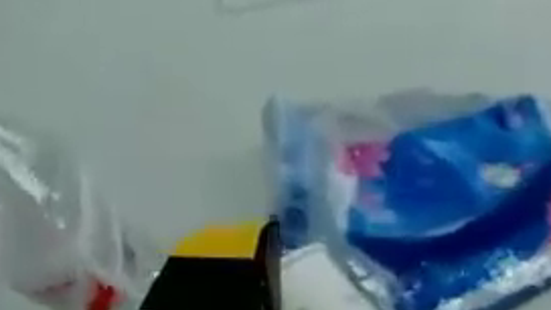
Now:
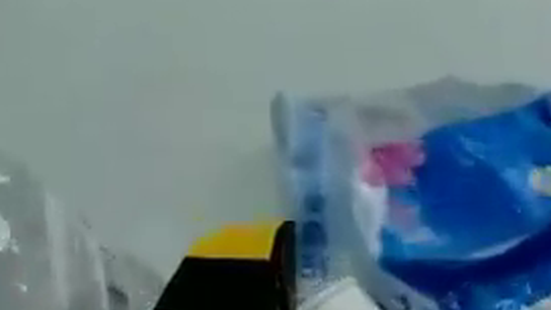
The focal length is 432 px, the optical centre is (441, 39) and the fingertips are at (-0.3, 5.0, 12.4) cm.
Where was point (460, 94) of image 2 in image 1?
[431, 103]
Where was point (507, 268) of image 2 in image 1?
[460, 249]
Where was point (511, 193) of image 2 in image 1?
[465, 184]
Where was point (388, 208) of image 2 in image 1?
[357, 193]
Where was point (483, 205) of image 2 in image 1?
[439, 194]
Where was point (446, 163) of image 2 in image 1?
[410, 161]
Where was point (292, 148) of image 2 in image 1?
[281, 145]
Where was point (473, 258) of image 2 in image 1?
[426, 235]
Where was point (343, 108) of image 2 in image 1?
[325, 114]
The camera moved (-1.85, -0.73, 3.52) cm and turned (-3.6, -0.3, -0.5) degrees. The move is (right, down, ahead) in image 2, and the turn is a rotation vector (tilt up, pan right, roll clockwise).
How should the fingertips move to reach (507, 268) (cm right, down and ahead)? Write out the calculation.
Match in image 1: (460, 249)
Lens distortion: too large to triangulate
Depth by eye ≈ 16.2 cm
Right of the camera ≈ 2.8 cm
Down from the camera ≈ 9.6 cm
Offset = (right, down, depth) - fingertips = (2.8, 9.6, 16.2) - (-0.3, 5.0, 12.4) = (3.1, 4.6, 3.8) cm
Between the fingers? no
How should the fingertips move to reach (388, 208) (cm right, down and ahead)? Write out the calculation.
Match in image 1: (357, 193)
Lens distortion: small
Corrected for the turn = (357, 193) rotated by (3.6, 0.3, 0.5) degrees = (360, 162)
Shift in y = 162 - 208 = -46 px
Pixels from centre = 162 - 39 = 123 px
Depth = (focal length * move down - pixels from centre * move ahead) / shift = (432 * (-0.73) - 123 * 3.52) / (-46) = (-315.36 - 432.96) / (-46) = -748.32 / (-46) = 16.3 cm
Right of the camera ≈ -2.1 cm
Down from the camera ≈ 6.8 cm
Offset = (right, down, depth) - fingertips = (-2.1, 6.8, 16.3) - (-0.3, 5.0, 12.4) = (-1.8, 1.8, 3.9) cm
Between the fingers? no
